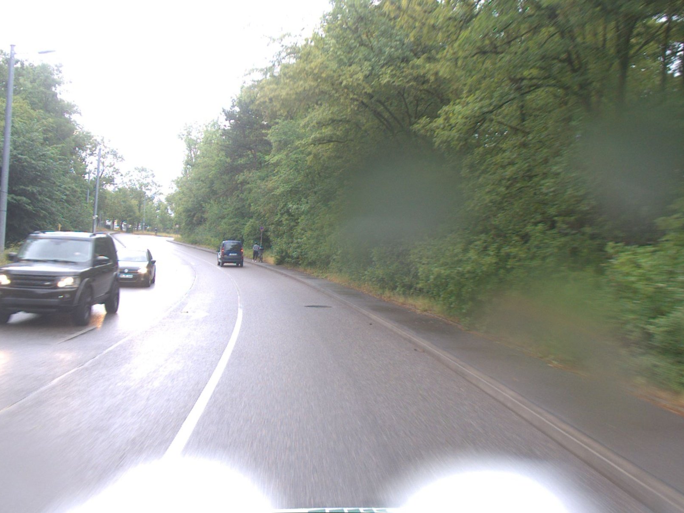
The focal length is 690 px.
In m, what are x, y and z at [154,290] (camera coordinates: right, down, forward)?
(-6.99, 1.23, 25.63)

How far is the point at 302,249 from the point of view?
42809mm

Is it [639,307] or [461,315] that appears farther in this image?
[461,315]

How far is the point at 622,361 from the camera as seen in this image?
27.4 feet

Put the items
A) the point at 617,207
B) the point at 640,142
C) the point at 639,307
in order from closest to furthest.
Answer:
the point at 639,307 → the point at 640,142 → the point at 617,207

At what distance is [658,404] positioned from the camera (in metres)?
6.90

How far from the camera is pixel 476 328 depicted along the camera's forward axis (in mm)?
13630

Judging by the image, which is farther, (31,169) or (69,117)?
(69,117)

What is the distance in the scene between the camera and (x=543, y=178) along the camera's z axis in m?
13.1

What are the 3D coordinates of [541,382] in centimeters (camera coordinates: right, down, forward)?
(226, 137, 790)

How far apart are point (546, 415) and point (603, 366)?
253 centimetres

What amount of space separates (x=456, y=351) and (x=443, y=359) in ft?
1.25

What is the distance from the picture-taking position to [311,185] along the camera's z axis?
4788 cm

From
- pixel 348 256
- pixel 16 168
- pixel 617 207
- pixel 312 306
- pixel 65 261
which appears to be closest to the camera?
pixel 617 207

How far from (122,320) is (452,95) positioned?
9.87 metres

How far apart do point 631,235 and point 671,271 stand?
2934 millimetres

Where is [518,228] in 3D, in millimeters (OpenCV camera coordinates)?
(3703, -554, 14586)

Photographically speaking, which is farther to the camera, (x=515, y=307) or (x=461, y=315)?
(x=461, y=315)

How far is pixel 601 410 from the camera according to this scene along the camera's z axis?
6655 mm

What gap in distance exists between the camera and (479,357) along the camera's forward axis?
9.87 meters

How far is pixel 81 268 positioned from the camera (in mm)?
14517

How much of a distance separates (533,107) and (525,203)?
14.1 ft

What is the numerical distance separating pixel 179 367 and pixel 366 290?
16.6 m
